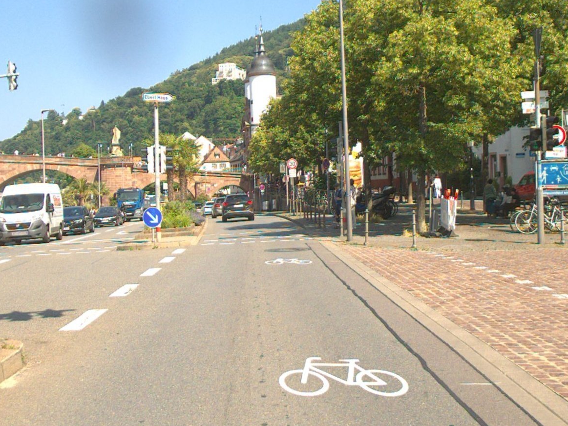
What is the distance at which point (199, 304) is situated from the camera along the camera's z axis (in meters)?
10.8

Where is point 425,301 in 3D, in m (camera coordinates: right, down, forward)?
(1.85, 1.10, 10.41)

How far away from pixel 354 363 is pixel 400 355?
577 millimetres

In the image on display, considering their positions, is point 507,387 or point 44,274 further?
point 44,274

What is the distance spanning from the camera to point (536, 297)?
10.3 metres

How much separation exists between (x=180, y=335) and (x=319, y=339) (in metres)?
1.48

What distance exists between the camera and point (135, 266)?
17.6 meters

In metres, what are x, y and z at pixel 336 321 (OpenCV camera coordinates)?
(0.60, 1.19, 9.17)

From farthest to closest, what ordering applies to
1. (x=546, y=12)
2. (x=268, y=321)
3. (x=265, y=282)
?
(x=546, y=12), (x=265, y=282), (x=268, y=321)

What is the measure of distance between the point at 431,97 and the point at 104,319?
1704 centimetres

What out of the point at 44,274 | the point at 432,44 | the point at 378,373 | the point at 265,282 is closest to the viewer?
the point at 378,373

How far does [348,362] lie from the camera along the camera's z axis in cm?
695

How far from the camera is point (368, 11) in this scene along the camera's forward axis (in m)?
23.8

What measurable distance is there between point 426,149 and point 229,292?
12.8 metres

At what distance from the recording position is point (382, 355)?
7257mm

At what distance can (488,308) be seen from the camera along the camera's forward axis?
969 cm

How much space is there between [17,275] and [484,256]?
32.7 feet

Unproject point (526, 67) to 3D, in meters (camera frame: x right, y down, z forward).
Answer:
(7.09, -4.07, 23.12)

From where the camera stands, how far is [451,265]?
14737 mm

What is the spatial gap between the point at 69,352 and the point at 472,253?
11.8 metres

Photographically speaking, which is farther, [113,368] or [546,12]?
[546,12]

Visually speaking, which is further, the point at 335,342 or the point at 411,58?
the point at 411,58

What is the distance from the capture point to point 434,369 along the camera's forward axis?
6746 millimetres
